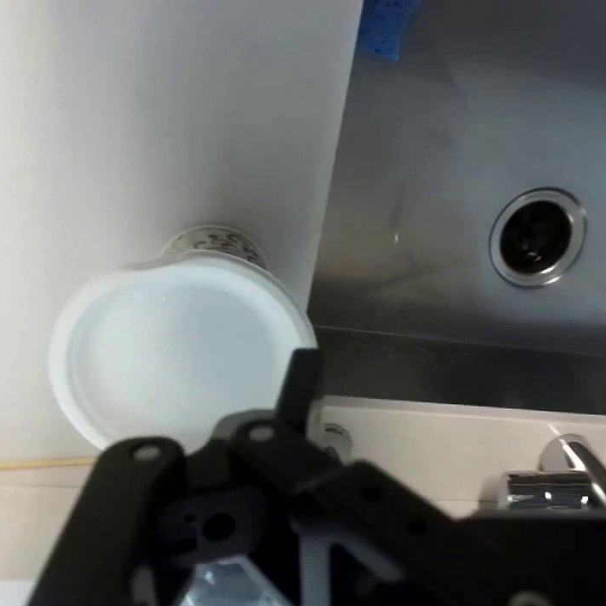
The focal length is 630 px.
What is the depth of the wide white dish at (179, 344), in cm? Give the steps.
Actual size ~ 15.2 cm
Opposite edges: (50, 383), (310, 328)
Size in the image = sqrt((310 - 50)**2 + (383 - 328)**2) = 266 px
Distance = focal length * actual size / size in the image = 630 * 15.2 / 266 = 36.0 cm
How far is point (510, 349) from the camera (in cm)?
79.7
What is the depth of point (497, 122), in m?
0.66
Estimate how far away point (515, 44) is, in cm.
62.5
